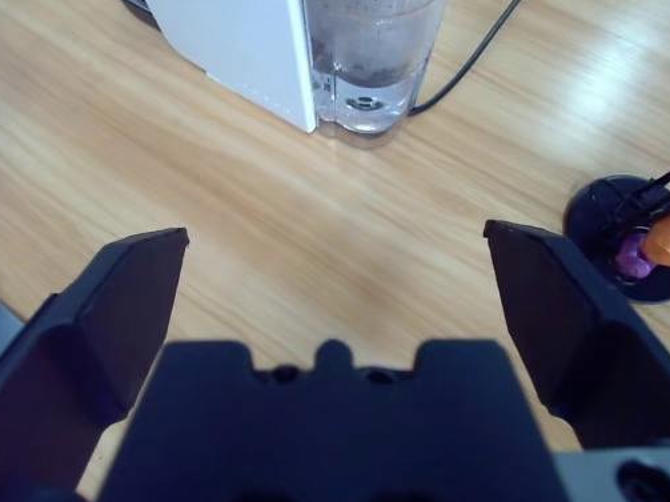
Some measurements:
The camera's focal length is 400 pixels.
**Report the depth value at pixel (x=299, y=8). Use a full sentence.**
The distance between the camera and pixel (x=299, y=8) comes out to 238 millimetres.

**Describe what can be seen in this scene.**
A dark gripper with two open fingers is over a light wooden table, with nothing between the fingers. At the top are a white object and a clear container, with a black cable beside it. At the right edge, a black holder has orange and purple items on it.

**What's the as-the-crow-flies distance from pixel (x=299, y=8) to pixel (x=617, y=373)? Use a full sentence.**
Taking depth into account, pixel (x=299, y=8) and pixel (x=617, y=373) are 249 millimetres apart.

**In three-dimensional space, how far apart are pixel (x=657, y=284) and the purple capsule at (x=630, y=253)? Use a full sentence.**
The distance separating pixel (x=657, y=284) and the purple capsule at (x=630, y=253) is roughly 55 millimetres.

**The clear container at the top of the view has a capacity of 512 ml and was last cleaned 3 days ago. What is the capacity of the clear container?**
512 ml

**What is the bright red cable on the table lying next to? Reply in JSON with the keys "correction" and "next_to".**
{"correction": "The cable is black, not bright red.", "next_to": "a clear container"}

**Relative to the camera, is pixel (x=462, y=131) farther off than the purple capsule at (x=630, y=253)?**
yes

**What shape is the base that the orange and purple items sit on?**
Round

